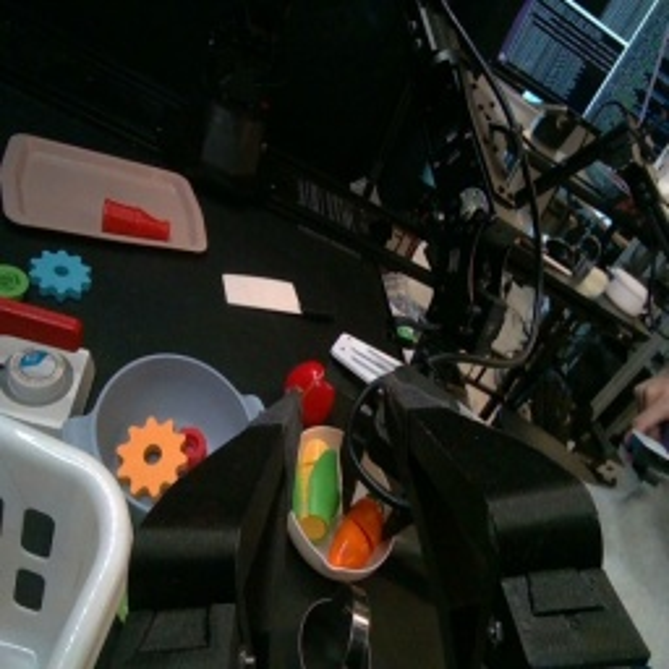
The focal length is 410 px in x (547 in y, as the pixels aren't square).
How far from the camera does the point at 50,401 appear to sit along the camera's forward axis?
1.004 ft

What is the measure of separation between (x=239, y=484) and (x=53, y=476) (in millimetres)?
167

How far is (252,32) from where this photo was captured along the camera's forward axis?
0.623m

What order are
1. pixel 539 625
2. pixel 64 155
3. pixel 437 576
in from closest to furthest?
pixel 539 625, pixel 437 576, pixel 64 155

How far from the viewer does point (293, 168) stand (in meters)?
0.861

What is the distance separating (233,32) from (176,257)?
0.301 metres

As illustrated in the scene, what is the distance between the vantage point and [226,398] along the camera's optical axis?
1.169ft

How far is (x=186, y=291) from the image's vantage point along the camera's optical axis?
490mm

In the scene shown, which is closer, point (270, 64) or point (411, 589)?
point (411, 589)

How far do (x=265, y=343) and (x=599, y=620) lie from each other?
1.486 feet

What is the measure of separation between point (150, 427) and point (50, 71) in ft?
1.865

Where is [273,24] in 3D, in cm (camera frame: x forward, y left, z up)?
(63.1, 8.5, 36.7)

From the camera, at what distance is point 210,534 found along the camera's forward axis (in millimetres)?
72

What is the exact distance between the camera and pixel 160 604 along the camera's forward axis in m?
0.070

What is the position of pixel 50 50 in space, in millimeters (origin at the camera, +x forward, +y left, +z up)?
(681, 468, 364)

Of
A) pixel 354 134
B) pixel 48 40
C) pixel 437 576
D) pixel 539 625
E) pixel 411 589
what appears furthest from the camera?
pixel 354 134

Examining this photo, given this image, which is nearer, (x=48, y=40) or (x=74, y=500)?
(x=74, y=500)

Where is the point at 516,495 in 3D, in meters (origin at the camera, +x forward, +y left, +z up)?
(0.074, -0.034, -0.021)

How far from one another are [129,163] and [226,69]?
18.7 cm

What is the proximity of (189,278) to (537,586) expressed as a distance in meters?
0.492

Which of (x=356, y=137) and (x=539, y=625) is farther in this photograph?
(x=356, y=137)

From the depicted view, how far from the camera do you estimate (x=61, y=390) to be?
31.2 centimetres

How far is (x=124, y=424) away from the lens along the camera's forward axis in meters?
0.328
